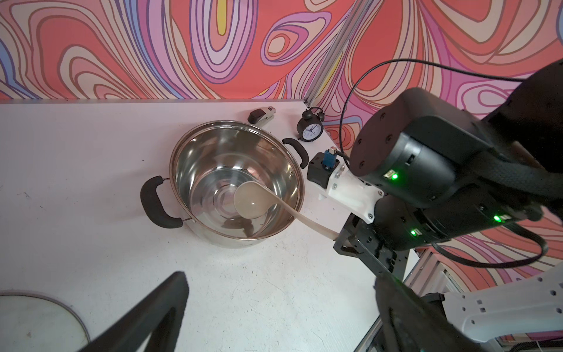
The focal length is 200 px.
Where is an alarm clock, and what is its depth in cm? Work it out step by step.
Pixel: (309, 125)
Edges: (298, 122), (322, 125)
Span in the image = sqrt((322 - 298)**2 + (125 - 122)**2) = 24 px
True span ~ 8.4 cm
Distance = focal length * true span / span in the image = 200 * 8.4 / 24 = 70.0 cm
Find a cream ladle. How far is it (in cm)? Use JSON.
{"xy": [255, 198], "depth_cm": 40.1}
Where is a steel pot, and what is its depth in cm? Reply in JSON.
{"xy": [225, 153], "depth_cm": 46.7}
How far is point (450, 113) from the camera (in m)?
0.129
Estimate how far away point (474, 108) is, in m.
0.518
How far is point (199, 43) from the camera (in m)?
0.529
